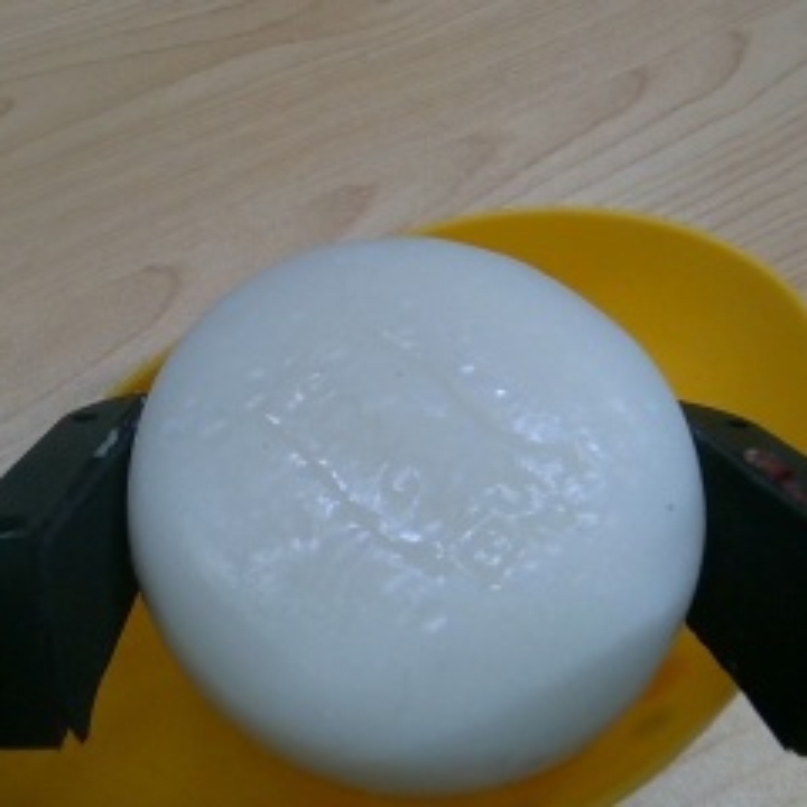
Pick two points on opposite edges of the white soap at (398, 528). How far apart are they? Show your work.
True size ~ 5.9 cm
Endpoints: (220, 707), (607, 320)
Apparent size = sqrt((607 - 220)**2 + (707 - 320)**2) = 547 px
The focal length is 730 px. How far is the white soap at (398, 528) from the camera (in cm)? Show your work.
Depth = focal length * true size / apparent size = 730 * 5.9 / 547 = 7.9 cm
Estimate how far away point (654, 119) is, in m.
0.186
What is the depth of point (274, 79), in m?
0.185
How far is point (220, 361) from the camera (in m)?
0.081
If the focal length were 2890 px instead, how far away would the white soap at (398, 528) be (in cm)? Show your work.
Depth = focal length * true size / apparent size = 2890 * 5.9 / 547 = 31.2 cm
